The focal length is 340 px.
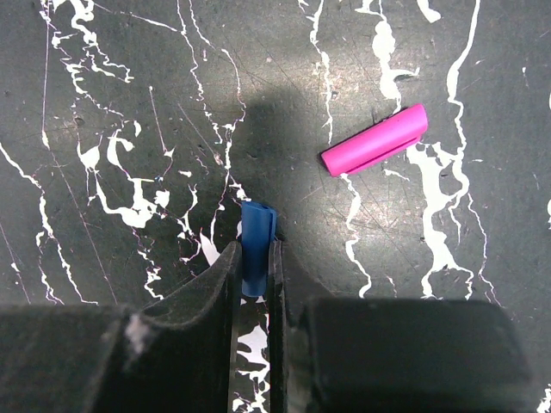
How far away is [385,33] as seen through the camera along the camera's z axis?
0.422 ft

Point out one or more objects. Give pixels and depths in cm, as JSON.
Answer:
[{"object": "blue cap", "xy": [256, 233], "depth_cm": 14.1}]

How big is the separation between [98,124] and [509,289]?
19.7 cm

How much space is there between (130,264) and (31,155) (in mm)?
62

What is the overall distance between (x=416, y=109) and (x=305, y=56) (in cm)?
4.7

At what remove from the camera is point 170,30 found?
0.422 feet

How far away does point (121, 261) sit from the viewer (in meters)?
0.154

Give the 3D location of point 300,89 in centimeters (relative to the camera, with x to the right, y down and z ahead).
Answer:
(1.0, -4.8, 13.4)

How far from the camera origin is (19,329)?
0.031m

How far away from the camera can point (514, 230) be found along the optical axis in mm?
149

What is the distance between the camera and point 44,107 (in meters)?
0.136

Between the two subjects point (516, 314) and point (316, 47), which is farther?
point (516, 314)

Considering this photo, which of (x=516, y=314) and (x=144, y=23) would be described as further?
(x=516, y=314)

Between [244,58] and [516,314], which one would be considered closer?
[244,58]

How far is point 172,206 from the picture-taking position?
14.7 cm

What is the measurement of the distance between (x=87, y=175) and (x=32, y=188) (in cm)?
2.6

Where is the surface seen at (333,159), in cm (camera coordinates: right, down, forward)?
(2.2, -2.0, 13.2)

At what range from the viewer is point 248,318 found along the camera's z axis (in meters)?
0.162
